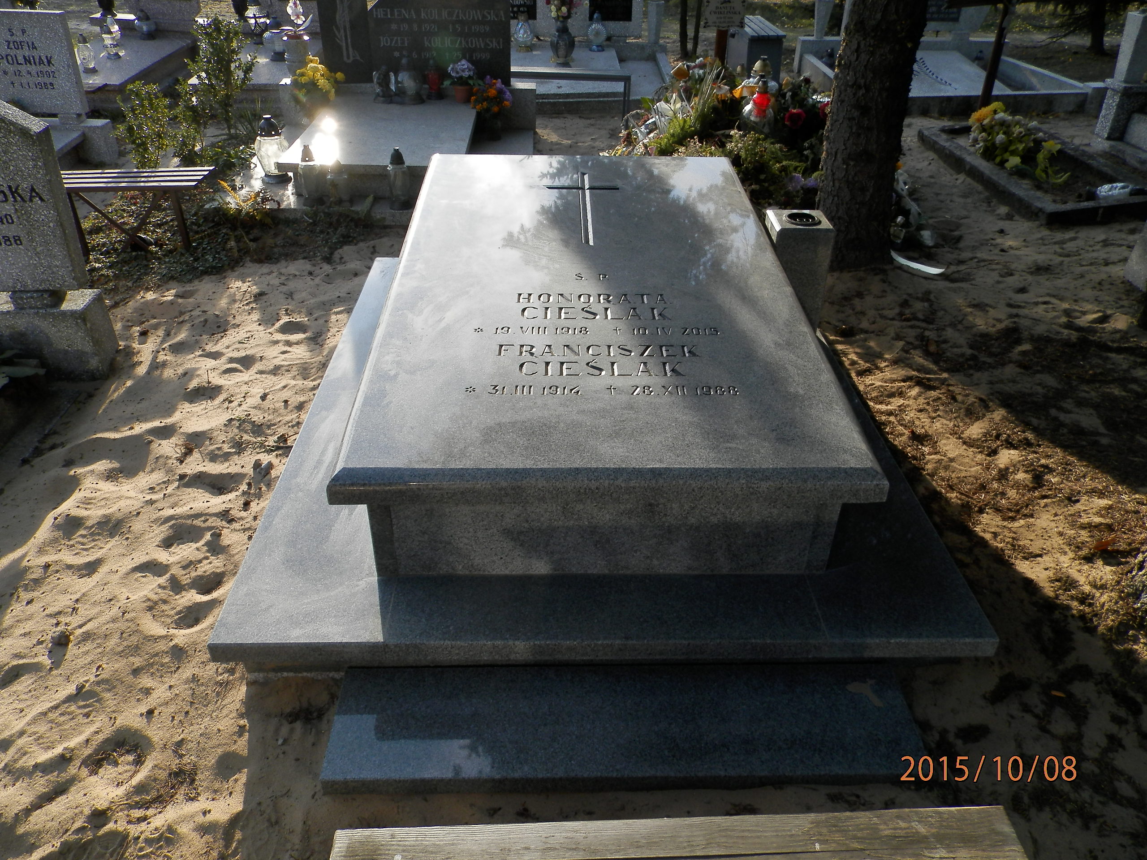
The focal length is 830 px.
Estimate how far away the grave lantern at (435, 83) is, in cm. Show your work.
Endpoints: (432, 63), (434, 99)
True size ≈ 21.3 cm
Size in the image = √((434 − 432)² + (99 − 63)²) = 36 px
Depth = focal length × true size / size in the image = 830 × 21.3 / 36 = 491.1 cm
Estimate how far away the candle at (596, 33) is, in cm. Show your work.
Endpoints: (596, 11), (601, 51)
True size ≈ 35.4 cm
Size in the image = √((601 − 596)² + (51 − 11)²) = 40 px
Depth = focal length × true size / size in the image = 830 × 35.4 / 40 = 734.5 cm
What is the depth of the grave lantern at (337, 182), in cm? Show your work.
Endpoints: (336, 159), (342, 205)
True size ≈ 22.8 cm
Size in the image = √((342 − 336)² + (205 − 159)²) = 46 px
Depth = focal length × true size / size in the image = 830 × 22.8 / 46 = 411.4 cm
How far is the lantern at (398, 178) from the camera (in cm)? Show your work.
Endpoints: (396, 146), (402, 210)
True size ≈ 28.8 cm
Size in the image = √((402 − 396)² + (210 − 146)²) = 64 px
Depth = focal length × true size / size in the image = 830 × 28.8 / 64 = 373.5 cm
